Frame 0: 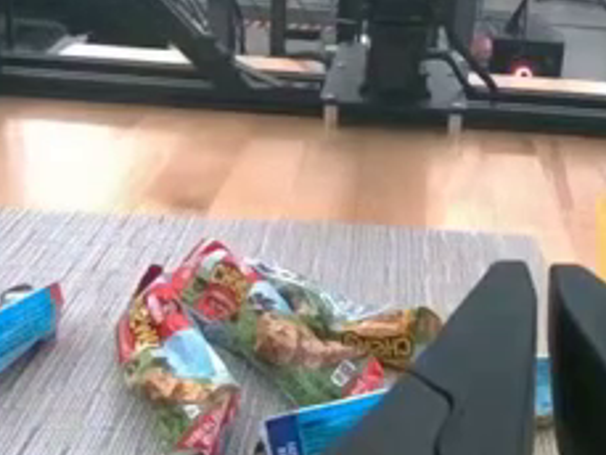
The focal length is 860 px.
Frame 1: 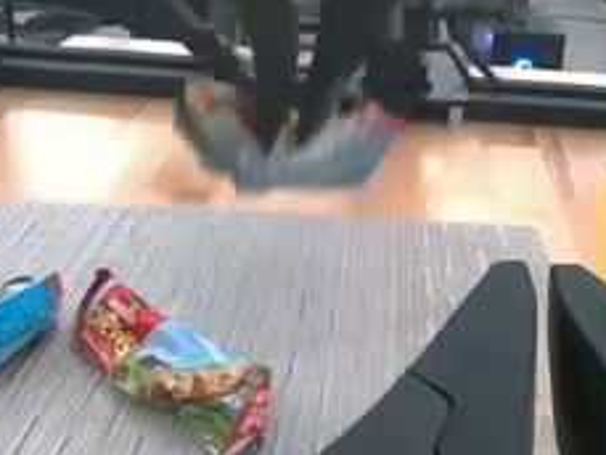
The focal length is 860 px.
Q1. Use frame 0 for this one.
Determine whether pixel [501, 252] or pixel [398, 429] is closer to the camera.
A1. pixel [398, 429]

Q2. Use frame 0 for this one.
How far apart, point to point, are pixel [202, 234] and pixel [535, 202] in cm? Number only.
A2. 23.1

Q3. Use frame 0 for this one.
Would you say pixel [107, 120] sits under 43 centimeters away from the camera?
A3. No

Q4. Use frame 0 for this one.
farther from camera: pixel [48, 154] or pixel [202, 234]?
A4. pixel [48, 154]

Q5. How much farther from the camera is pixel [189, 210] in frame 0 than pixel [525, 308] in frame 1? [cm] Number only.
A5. 48.9

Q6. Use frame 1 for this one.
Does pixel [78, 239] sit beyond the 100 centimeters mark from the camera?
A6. No

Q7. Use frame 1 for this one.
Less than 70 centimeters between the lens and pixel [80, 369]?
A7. Yes

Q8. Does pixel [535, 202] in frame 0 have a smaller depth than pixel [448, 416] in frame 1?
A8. No

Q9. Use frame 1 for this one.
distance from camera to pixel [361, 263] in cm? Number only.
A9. 49.7

